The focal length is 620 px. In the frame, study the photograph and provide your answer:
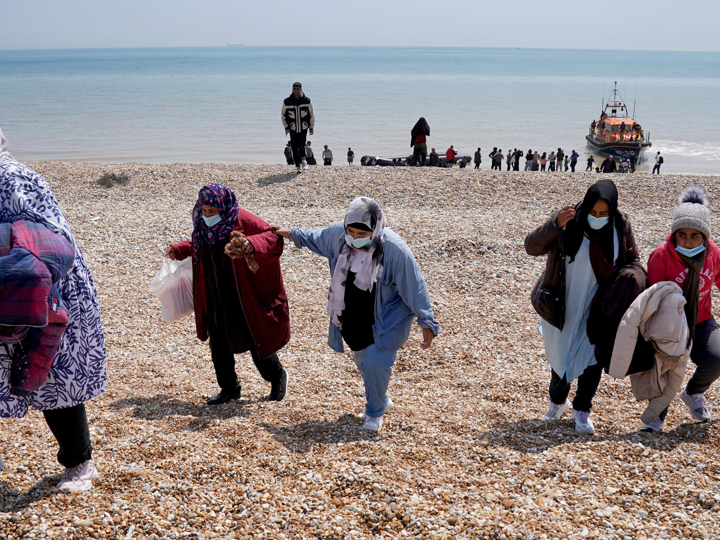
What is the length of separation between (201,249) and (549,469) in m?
2.46

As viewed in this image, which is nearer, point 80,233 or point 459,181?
point 80,233

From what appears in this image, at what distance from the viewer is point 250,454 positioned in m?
3.46

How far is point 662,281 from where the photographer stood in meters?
3.76

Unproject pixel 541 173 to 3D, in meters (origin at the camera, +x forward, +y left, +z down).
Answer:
(13.21, -3.75, -2.00)

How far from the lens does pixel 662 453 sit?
3633 millimetres

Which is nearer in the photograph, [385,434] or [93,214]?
[385,434]

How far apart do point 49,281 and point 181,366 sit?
10.6 ft

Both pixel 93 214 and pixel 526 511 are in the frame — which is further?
pixel 93 214

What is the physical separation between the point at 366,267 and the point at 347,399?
146 cm

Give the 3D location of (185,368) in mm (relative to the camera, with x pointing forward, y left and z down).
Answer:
(5328, 1517, 851)

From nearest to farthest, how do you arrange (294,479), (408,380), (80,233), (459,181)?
1. (294,479)
2. (408,380)
3. (80,233)
4. (459,181)

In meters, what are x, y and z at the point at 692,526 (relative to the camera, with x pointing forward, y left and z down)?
(2.85, -1.48, 1.14)

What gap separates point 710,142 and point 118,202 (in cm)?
3272

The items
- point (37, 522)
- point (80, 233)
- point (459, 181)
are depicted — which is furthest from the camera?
point (459, 181)

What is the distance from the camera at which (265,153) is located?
26.5 metres

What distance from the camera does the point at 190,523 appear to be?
2668 millimetres

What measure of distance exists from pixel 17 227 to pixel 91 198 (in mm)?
10004

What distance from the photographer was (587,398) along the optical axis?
4.05 m

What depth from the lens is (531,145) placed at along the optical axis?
101 ft

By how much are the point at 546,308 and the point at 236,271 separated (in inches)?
78.0

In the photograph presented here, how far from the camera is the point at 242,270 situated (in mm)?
3968

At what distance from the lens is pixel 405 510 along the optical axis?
2.83 meters
